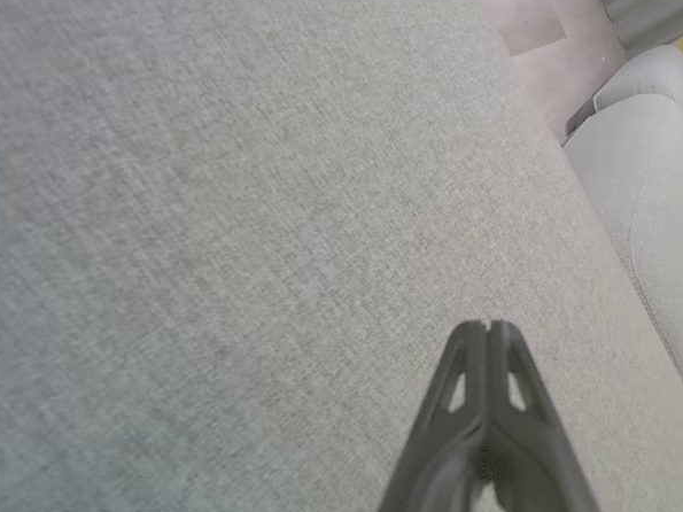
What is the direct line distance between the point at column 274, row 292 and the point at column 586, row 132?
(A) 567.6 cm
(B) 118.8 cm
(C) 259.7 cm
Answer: B
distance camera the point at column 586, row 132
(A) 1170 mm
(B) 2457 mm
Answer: A
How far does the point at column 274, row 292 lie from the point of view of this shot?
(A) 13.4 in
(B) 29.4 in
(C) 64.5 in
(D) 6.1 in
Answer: D
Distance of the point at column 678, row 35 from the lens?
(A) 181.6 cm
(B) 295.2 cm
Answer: B
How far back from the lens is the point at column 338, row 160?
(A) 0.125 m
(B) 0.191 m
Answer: B
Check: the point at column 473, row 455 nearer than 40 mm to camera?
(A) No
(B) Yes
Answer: A
